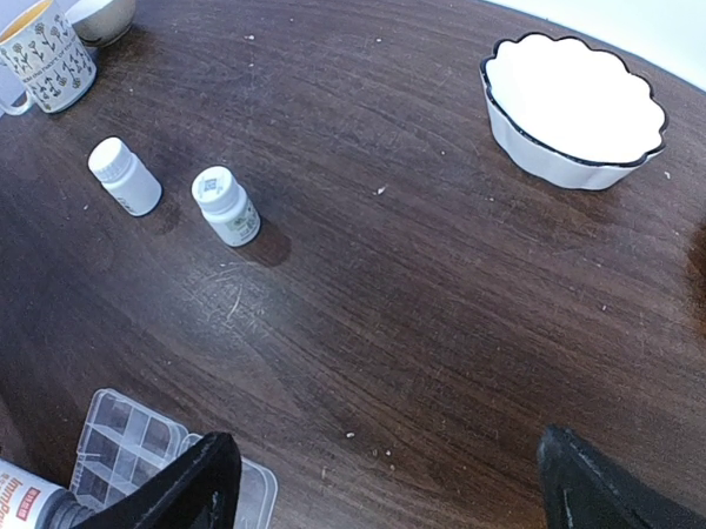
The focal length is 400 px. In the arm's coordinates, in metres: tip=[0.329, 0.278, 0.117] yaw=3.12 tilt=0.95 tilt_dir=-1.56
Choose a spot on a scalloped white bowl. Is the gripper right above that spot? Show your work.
Scalloped white bowl: at (578, 106)
Going straight down, the gripper lands at: (400, 457)
Offset right in the picture ≈ 0.148 m
Offset up in the picture ≈ 0.229 m
Picture right, in the arm's axes = (cos(yaw), sin(yaw)) = (cos(3.12), sin(3.12)) = (-1.000, 0.022)
Picture up, in the arm's axes = (-sin(yaw), cos(yaw)) = (-0.022, -1.000)
Move = offset right * picture right + offset up * picture up = 0.148 * (-1.000, 0.022) + 0.229 * (-0.022, -1.000) = (-0.153, -0.226) m
Goal = tip + move = (0.329, 0.278) + (-0.153, -0.226) = (0.176, 0.052) m
Distance to move = sqrt((-0.153)^2 + (-0.226)^2) = 0.273 m
Lined up (within 0.02 m)? 0.273 >= 0.02, so no
